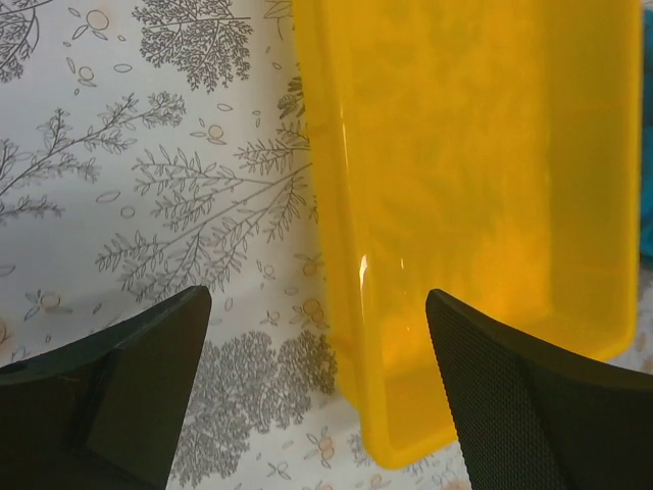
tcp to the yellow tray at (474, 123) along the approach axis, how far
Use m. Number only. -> 0.178
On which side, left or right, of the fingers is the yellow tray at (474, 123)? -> right
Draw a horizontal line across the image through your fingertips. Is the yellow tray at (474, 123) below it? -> no
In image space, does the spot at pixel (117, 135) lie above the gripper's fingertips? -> yes
